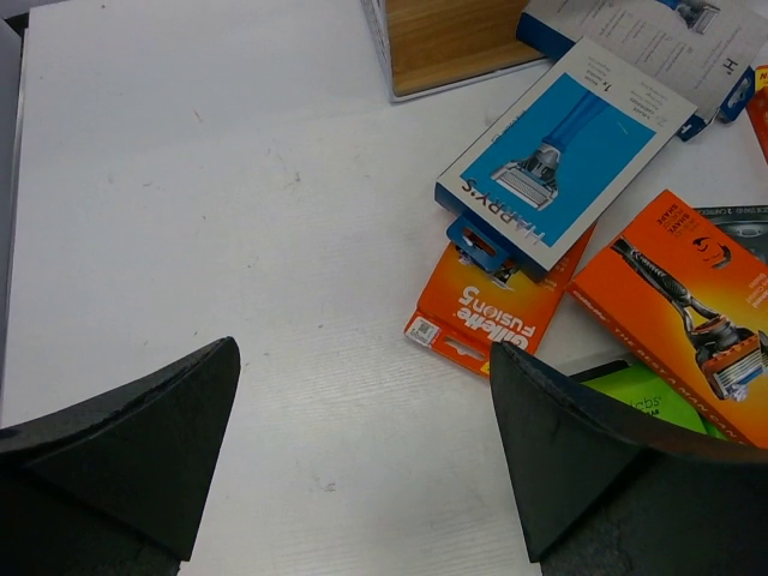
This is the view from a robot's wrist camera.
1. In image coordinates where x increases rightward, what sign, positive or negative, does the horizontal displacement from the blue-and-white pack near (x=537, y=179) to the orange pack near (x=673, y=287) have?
positive
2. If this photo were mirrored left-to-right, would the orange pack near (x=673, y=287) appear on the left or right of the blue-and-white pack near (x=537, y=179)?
left
